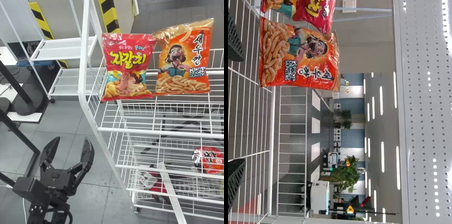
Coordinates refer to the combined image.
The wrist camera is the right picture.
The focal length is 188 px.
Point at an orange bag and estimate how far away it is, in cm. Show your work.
Pixel: (298, 58)
Opposite edges: (260, 52), (338, 56)
Size in the image = sqrt((338 - 260)**2 + (56 - 52)**2) = 78 px
Real size ~ 19.8 cm
Depth = focal length * real size / size in the image = 188 * 19.8 / 78 = 47.7 cm
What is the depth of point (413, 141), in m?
0.47
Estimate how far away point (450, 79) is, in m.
0.48
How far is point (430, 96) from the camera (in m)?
0.48
